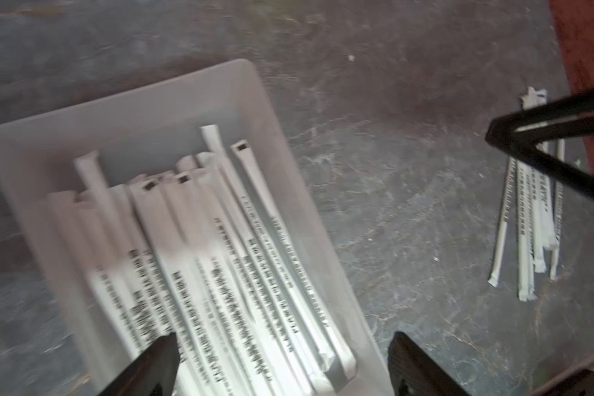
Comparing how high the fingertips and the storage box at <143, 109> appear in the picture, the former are lower.
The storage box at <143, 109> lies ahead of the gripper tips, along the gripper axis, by 15 cm.
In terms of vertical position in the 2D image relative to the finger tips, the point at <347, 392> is further down.
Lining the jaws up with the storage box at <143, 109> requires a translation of 11 cm to the left and 6 cm up.
